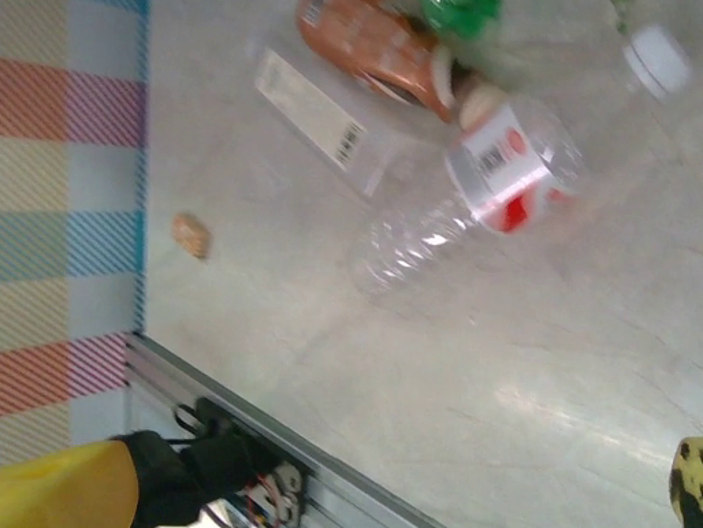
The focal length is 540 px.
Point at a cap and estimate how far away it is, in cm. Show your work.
Position in the image: (655, 58)
Opposite edges: (636, 31), (680, 89)
Apparent size = sqrt((680 - 636)^2 + (89 - 31)^2) = 73 px
Physical size ≈ 3.3 cm
Depth = focal length * physical size / apparent size = 540 * 3.3 / 73 = 24.4 cm
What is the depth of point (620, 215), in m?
0.300
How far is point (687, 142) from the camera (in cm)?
27.5
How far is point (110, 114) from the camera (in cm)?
69.9
